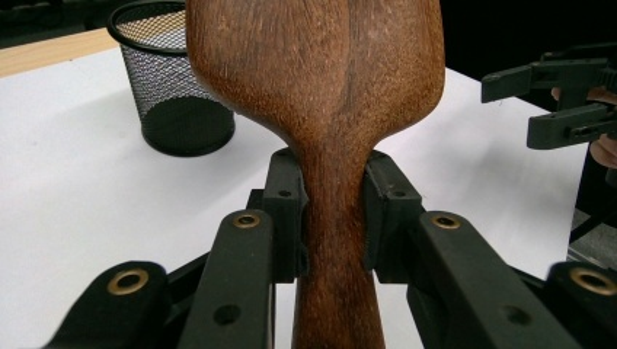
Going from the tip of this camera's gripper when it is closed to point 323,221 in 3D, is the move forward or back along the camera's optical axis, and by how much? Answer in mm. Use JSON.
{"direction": "back", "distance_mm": 31}

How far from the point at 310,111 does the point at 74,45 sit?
0.44 metres

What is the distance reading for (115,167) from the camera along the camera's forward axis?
253 mm

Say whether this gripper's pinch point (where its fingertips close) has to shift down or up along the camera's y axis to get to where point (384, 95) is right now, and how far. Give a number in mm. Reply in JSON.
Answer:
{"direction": "up", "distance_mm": 23}

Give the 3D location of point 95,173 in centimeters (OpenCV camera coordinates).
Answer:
(-16.7, -0.1, 24.5)

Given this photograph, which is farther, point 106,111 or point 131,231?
point 106,111

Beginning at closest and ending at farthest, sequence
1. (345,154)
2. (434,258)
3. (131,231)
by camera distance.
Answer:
(434,258) < (345,154) < (131,231)

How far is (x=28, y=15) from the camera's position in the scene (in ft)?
4.94

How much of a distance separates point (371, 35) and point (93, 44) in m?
0.44

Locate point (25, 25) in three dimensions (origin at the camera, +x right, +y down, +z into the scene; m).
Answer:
(-1.319, -0.697, 1.466)

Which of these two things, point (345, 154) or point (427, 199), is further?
point (427, 199)

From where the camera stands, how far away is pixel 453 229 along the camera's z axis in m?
0.07

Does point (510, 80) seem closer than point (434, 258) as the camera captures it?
No

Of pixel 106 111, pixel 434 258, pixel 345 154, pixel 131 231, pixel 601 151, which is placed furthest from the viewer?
pixel 106 111

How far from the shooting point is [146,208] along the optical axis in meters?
0.23

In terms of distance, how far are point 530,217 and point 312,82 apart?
30.4cm

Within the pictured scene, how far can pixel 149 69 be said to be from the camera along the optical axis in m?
0.22

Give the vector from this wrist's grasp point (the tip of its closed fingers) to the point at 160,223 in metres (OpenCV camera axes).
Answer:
(-0.116, 0.033, 0.115)

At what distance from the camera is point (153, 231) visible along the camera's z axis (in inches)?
8.69

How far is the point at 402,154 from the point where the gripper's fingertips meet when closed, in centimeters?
23.2

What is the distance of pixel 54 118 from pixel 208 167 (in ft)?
0.49

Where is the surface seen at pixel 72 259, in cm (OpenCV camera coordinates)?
(-15.0, 5.4, 19.8)

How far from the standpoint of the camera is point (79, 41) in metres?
0.40

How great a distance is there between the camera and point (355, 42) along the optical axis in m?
0.08

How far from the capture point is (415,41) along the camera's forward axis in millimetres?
85

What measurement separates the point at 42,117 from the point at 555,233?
1.547 feet

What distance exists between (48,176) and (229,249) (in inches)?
9.93
